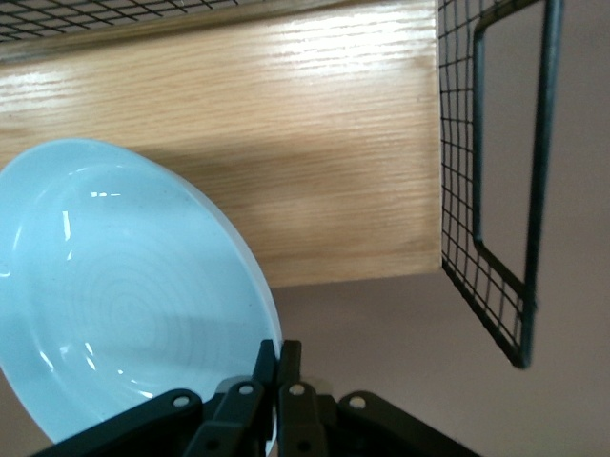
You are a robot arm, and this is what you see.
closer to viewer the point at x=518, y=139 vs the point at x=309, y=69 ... The point at x=309, y=69.
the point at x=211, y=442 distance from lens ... 8.9 cm.
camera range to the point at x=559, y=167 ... 34.7 cm.
